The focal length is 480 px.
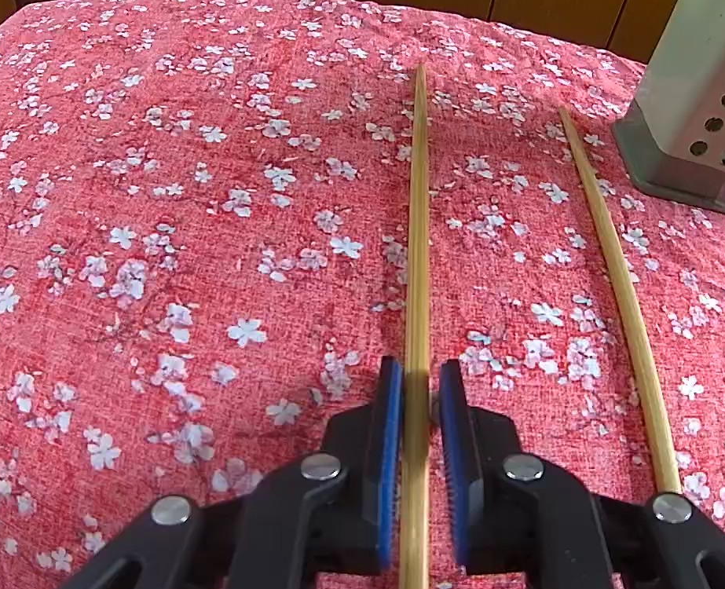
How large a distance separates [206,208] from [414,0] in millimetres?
1228

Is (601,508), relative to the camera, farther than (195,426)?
No

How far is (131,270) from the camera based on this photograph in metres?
0.144

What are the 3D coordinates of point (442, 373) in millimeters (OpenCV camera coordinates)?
(19, 19, 114)

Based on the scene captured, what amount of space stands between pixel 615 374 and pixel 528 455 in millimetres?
76

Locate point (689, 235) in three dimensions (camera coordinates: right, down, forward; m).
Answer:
(0.143, -0.024, 0.177)

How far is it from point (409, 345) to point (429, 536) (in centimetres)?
5.3

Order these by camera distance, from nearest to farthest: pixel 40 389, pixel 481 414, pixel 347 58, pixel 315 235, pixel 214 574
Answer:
1. pixel 214 574
2. pixel 481 414
3. pixel 40 389
4. pixel 315 235
5. pixel 347 58

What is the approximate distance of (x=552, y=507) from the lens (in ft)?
0.218

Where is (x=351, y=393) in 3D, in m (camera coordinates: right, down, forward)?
(-0.003, 0.027, 0.129)

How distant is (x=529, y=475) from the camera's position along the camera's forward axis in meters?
0.074

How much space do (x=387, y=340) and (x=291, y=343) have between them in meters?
0.027

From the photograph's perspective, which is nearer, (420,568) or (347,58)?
(420,568)

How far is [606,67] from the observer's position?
0.259m

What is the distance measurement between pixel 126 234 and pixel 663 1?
1.480m

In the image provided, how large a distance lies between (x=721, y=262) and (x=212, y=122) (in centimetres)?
23.1

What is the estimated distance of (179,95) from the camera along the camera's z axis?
0.652ft

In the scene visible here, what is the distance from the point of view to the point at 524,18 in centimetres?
112.4

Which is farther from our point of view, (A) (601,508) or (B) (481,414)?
(B) (481,414)

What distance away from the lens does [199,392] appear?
0.409ft

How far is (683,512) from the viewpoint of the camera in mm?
60

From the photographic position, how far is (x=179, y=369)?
0.128 m

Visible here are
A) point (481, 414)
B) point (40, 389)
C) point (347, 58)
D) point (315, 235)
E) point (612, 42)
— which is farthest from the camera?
point (612, 42)
